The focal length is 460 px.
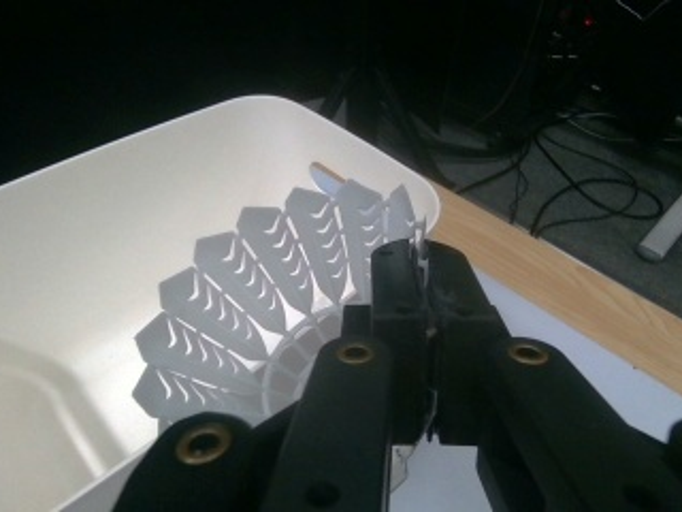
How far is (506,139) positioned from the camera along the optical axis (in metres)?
1.60

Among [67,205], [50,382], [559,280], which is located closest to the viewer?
[67,205]

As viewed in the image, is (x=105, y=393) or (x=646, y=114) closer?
(x=105, y=393)

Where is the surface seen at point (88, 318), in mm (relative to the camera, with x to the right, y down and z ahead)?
(-180, 45, 342)

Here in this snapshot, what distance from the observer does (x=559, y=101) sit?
1723mm

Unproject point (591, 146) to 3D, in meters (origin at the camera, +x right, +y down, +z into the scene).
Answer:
(0.930, -0.407, 1.659)

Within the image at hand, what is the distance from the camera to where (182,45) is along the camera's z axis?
1.16 m

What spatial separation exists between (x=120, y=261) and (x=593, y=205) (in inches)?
58.03

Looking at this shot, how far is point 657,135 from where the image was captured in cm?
139.6

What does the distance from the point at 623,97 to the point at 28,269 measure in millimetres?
1860

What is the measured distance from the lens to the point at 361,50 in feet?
4.63

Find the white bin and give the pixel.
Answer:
(45,278)

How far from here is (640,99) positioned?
1429mm

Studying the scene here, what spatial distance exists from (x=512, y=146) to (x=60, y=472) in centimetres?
163.3

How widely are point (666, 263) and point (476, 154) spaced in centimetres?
67.9

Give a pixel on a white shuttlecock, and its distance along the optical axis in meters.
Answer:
(269,274), 0.170 meters

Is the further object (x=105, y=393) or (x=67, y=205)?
(x=105, y=393)

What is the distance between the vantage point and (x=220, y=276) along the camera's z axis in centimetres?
16.9

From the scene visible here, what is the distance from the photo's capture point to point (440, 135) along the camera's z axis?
1609 millimetres
